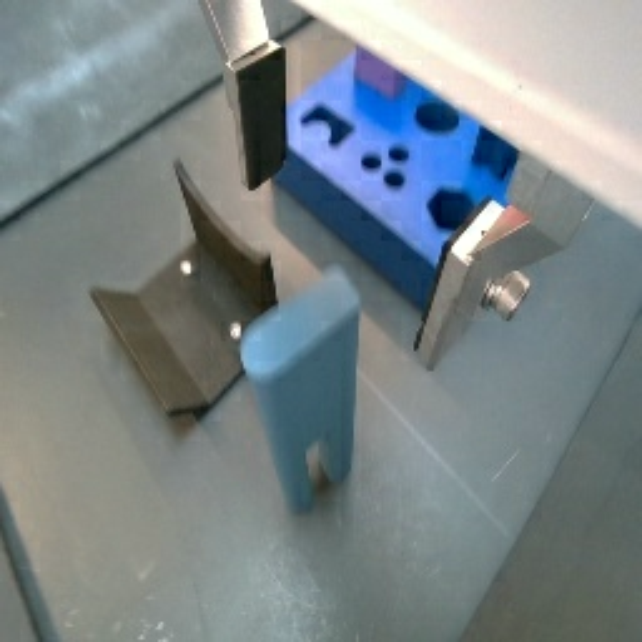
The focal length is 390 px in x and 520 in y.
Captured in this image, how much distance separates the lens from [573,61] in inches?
2.37

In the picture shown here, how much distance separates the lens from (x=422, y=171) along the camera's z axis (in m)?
0.346

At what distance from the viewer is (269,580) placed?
25.8 cm

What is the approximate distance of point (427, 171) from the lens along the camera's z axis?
346mm

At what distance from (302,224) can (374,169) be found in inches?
3.22

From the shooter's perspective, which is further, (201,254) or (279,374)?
(201,254)

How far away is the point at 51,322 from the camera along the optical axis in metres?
0.358

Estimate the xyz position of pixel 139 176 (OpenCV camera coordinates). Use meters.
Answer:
(-0.197, -0.124, 0.440)

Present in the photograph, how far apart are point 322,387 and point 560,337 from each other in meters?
0.248

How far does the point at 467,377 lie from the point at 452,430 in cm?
3.8

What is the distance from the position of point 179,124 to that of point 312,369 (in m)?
0.405

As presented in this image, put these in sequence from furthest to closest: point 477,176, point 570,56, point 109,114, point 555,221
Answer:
point 109,114 > point 477,176 > point 555,221 > point 570,56

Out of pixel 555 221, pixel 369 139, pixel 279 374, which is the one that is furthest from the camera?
pixel 369 139

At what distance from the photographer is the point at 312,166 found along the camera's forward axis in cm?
36.0

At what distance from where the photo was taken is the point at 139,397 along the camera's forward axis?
320 mm

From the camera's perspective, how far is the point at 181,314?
1.134 ft

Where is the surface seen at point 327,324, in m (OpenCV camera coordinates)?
(0.006, 0.000, 0.161)

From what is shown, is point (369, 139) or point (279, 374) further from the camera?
point (369, 139)

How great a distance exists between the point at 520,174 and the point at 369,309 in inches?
10.12

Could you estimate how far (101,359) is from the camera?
0.338 metres

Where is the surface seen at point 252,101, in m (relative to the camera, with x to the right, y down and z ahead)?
(-0.022, -0.060, 0.140)

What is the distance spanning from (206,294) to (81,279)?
0.435 feet

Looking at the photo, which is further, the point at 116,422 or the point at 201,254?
the point at 201,254
